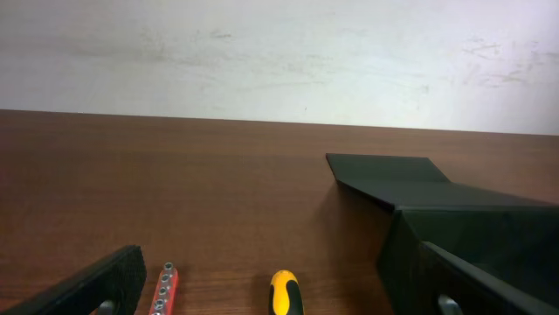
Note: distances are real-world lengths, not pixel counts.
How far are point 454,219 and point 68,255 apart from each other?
0.393m

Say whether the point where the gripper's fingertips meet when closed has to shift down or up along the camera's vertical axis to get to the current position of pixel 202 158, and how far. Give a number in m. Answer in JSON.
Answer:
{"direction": "up", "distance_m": 0.033}

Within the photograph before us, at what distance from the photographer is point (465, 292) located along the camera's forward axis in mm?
70

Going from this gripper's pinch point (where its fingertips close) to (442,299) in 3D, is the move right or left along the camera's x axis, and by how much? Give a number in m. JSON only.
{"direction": "right", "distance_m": 0.048}

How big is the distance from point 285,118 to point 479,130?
499 mm

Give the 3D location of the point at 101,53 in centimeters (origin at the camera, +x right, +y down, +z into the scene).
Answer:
(-33.8, -19.7, 52.9)

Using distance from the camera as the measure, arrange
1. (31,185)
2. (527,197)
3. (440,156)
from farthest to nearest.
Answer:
(440,156) > (527,197) > (31,185)

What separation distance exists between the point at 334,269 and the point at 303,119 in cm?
39.8

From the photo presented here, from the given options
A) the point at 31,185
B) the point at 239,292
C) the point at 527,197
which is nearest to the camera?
the point at 239,292

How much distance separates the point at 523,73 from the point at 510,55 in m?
0.064

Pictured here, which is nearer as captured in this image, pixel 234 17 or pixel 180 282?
pixel 180 282

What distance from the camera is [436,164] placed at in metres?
0.540

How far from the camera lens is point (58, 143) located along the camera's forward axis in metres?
0.472

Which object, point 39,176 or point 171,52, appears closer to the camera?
point 39,176

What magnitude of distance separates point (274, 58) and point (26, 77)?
475mm

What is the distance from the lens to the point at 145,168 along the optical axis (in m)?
0.434

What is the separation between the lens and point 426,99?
2.140 feet

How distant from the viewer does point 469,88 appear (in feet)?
2.133

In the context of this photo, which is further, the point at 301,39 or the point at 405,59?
the point at 405,59

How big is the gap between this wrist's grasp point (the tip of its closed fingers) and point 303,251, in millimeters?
241

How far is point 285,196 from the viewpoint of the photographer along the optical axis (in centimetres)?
40.8

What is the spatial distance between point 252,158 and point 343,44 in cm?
30.0

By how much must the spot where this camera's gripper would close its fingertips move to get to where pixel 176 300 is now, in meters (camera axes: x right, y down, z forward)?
(-0.094, 0.096, 0.162)

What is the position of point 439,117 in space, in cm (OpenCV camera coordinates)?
(38.4, -9.8, 68.1)

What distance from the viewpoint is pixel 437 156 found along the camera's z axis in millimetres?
571

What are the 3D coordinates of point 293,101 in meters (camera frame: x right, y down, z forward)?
(0.026, -0.125, 0.620)

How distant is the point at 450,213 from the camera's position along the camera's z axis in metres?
0.280
